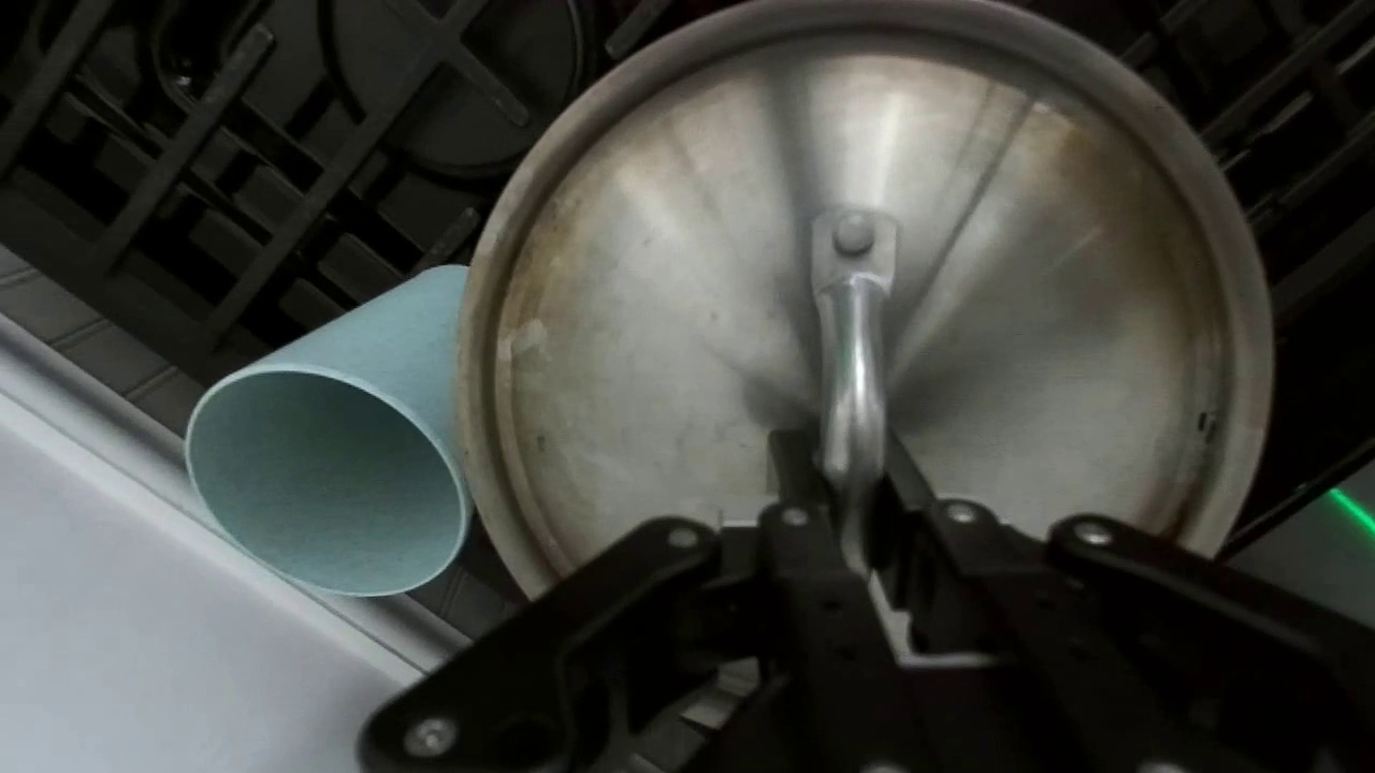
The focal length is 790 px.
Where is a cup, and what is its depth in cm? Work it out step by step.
Pixel: (321, 483)
Edges: (324, 324), (331, 592)
Span in pixels = √((331 − 324)² + (592 − 324)²) = 268 px
True span ≈ 9.0 cm
Distance = focal length × true span / span in pixels = 790 × 9.0 / 268 = 26.5 cm
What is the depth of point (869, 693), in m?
0.08
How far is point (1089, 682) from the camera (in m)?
0.08
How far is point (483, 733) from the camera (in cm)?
8.3
